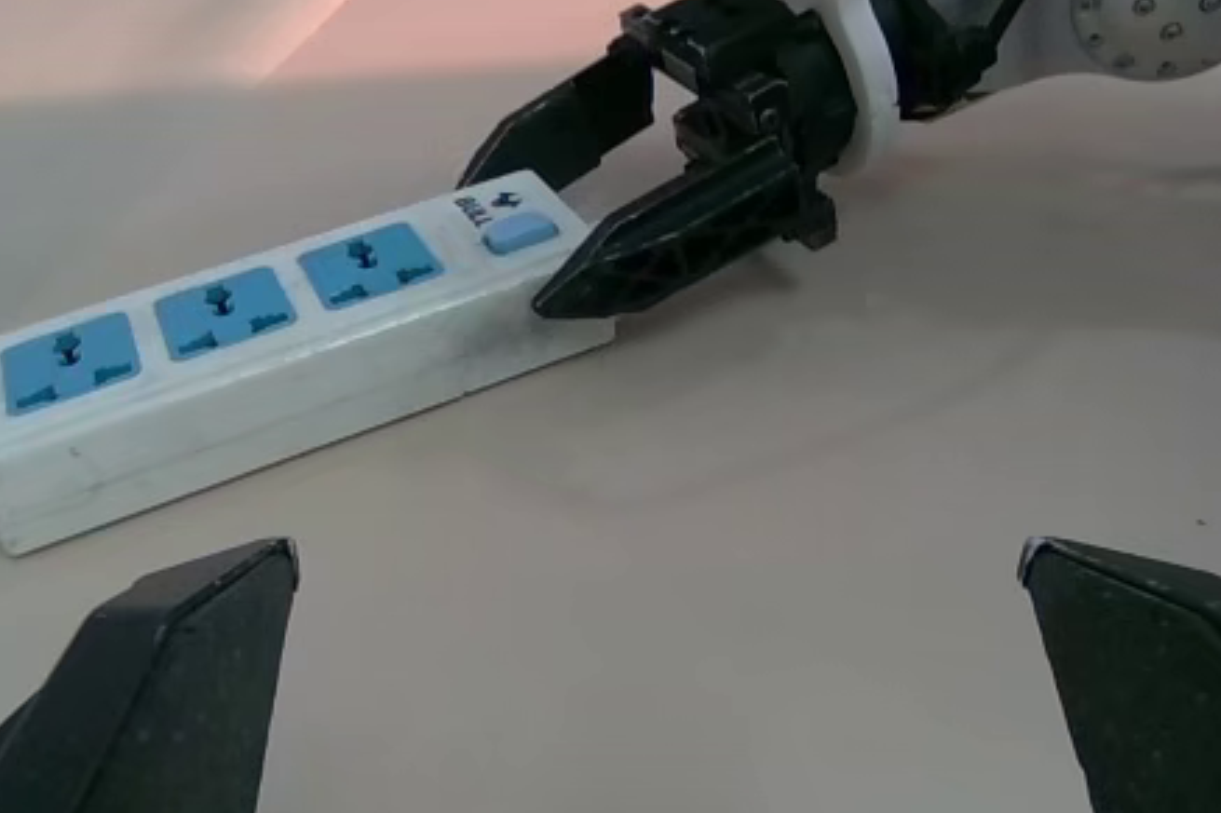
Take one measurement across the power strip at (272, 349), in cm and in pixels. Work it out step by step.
Real span ~ 5.8 cm
Edges: (243, 261), (306, 451)
Span in pixels = sqrt((306 - 243)**2 + (451 - 261)**2) = 200 px
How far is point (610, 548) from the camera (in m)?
0.266
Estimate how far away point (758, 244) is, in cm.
30.4
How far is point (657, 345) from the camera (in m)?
0.321
